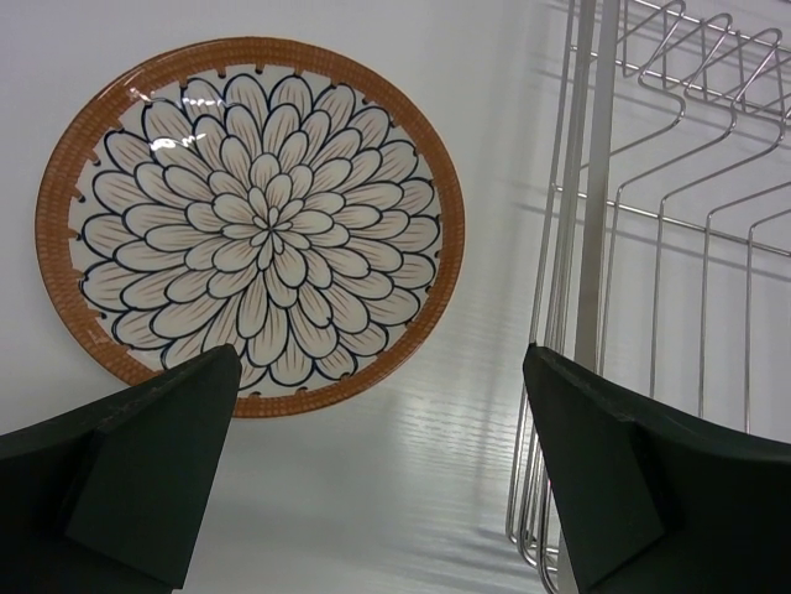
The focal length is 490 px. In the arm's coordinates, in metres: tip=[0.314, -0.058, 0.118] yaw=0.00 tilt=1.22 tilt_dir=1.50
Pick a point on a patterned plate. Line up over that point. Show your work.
Patterned plate: pixel (251, 194)
Going straight down, the gripper lands at: (352, 394)
Gap right in the image: about -0.057 m
Gap up in the image: about 0.112 m
Image right, in the arm's axes = (cos(yaw), sin(yaw)) = (cos(0.00), sin(0.00)) = (1.000, 0.000)
Image up, in the arm's axes = (-sin(yaw), cos(yaw)) = (0.000, 1.000)
Move = gap right * image right + gap up * image up = -0.057 * (1.000, 0.000) + 0.112 * (0.000, 1.000) = (-0.057, 0.112) m
Goal = tip + move = (0.314, -0.058) + (-0.057, 0.112) = (0.257, 0.054) m
Length of the move = sqrt((-0.057)^2 + 0.112^2) = 0.126 m
Already lined up (within 0.02 m)? 0.126 >= 0.02, so no
